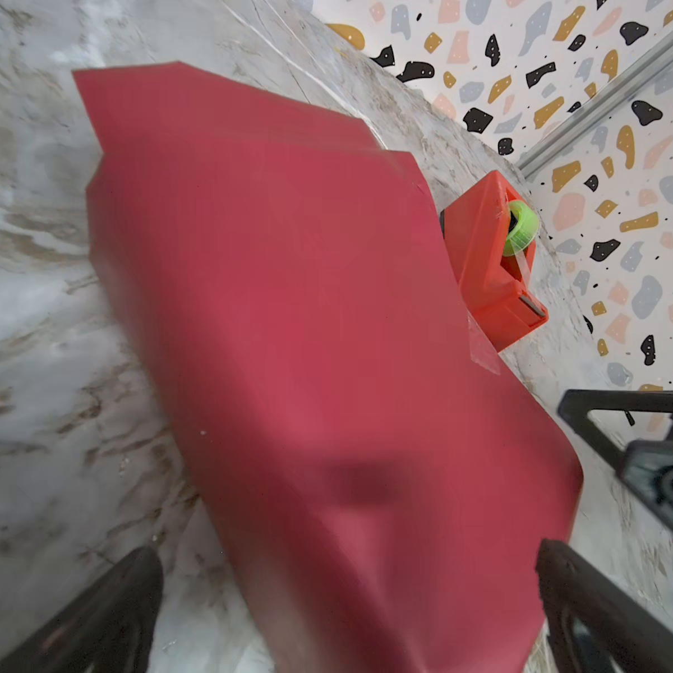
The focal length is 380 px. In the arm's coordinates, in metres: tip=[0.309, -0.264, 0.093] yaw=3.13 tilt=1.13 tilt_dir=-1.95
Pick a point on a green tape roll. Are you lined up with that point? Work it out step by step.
Green tape roll: at (528, 222)
Going straight down, the gripper lands at: (333, 574)
Offset right in the picture ≈ 0.188 m
Offset up in the picture ≈ 0.247 m
Picture right, in the arm's axes = (cos(yaw), sin(yaw)) = (cos(3.13), sin(3.13)) = (-1.000, 0.012)
Picture up, in the arm's axes = (-sin(yaw), cos(yaw)) = (-0.012, -1.000)
Move = offset right · picture right + offset up · picture up = 0.188 · (-1.000, 0.012) + 0.247 · (-0.012, -1.000) = (-0.191, -0.245) m
Target = tip + move = (0.309, -0.264) + (-0.191, -0.245) = (0.118, -0.509) m
Length of the move = √((-0.191)² + (-0.245)²) = 0.311 m
Lined up (within 0.02 m)? 0.311 ≥ 0.02, so no
